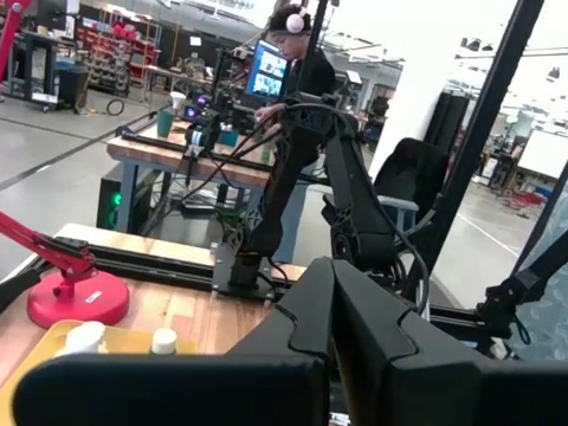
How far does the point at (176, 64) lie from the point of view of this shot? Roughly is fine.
About 5.09 metres.

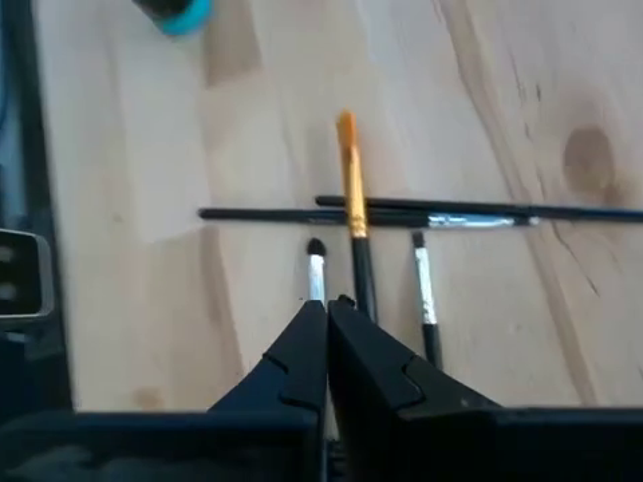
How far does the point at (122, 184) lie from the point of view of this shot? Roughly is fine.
About 0.22 metres.

